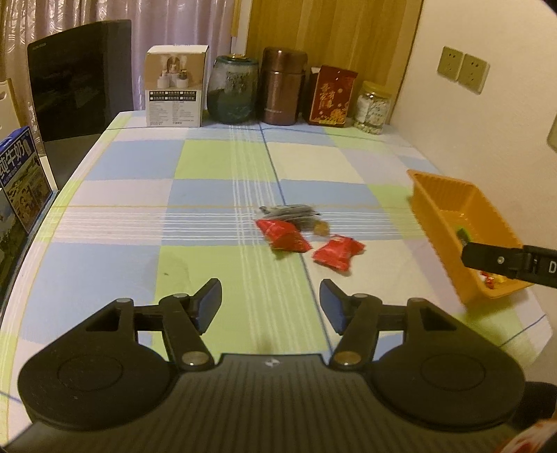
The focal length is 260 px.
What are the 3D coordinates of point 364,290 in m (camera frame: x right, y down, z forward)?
(0.114, 0.085, 0.295)

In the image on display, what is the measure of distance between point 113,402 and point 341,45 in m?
0.797

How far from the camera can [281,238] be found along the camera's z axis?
0.306 m

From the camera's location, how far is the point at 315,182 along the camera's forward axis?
0.459 metres

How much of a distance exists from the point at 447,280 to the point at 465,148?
390 mm

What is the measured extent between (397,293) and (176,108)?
55.8 cm

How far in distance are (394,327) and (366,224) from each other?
1.046 feet

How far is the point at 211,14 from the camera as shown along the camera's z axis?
1038 millimetres

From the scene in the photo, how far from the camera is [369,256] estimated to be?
0.338 metres

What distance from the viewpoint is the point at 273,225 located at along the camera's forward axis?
31.3 centimetres

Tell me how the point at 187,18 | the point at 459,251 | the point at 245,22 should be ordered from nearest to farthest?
the point at 459,251
the point at 245,22
the point at 187,18

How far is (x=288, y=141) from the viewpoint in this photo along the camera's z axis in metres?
0.567

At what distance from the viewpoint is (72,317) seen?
20.6 centimetres

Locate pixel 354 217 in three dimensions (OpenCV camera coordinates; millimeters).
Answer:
(131, -5, 396)

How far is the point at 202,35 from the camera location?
111.3 cm

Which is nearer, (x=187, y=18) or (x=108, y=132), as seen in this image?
(x=108, y=132)

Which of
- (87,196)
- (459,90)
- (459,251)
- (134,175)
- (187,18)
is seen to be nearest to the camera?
(459,251)

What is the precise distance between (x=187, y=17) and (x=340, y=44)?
982 mm

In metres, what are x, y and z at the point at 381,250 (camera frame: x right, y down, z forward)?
(0.159, 0.042, 0.350)

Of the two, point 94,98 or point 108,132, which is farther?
point 94,98

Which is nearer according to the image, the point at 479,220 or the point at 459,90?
the point at 479,220

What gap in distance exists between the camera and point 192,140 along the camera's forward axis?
1.694 ft

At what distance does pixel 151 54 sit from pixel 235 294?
0.504 meters
